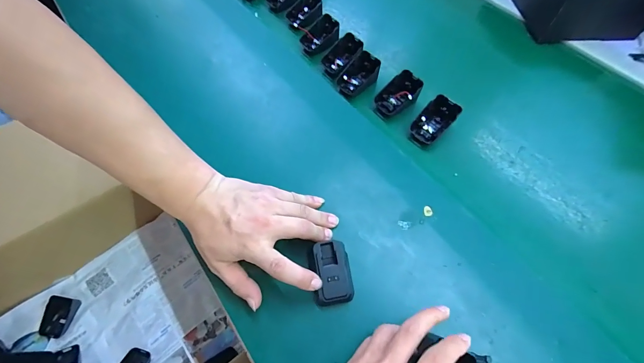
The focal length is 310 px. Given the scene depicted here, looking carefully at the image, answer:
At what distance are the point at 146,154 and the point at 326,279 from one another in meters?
0.215

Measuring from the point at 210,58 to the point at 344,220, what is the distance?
37.7 cm

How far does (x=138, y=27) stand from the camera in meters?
0.588

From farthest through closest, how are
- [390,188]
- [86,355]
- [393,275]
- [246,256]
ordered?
[86,355] → [390,188] → [393,275] → [246,256]

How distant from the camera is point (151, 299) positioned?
23.43 inches

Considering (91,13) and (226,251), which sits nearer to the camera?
(226,251)

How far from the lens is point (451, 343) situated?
0.855 ft

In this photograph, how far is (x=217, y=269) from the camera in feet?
1.080

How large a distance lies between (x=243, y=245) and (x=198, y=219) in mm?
55

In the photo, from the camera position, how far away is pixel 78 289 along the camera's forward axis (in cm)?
60.9

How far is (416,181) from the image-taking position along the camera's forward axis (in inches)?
16.29

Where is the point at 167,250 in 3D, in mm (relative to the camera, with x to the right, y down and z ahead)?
(-312, 139, 629)

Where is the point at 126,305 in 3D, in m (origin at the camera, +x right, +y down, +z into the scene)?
(-0.372, 0.237, 0.595)

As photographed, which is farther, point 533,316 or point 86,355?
point 86,355

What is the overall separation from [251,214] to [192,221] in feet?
0.212

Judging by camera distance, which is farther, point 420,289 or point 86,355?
point 86,355

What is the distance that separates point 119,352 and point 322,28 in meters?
0.675

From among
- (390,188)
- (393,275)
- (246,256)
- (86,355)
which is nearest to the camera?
(246,256)

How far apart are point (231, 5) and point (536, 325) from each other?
717 millimetres

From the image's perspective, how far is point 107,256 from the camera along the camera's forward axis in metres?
0.626

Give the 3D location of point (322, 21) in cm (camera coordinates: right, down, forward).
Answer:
(0.1, -27.7, 54.3)

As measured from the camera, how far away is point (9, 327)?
1.843ft

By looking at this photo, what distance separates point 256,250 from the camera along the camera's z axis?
12.29 inches
